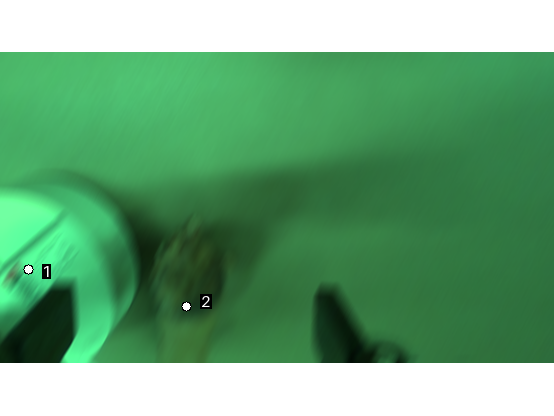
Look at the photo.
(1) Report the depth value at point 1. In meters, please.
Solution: 0.244 m.
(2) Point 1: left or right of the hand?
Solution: Left.
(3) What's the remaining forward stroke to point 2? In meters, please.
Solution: 0.013 m.
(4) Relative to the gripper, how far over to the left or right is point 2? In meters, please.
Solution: Left by 0.005 m.
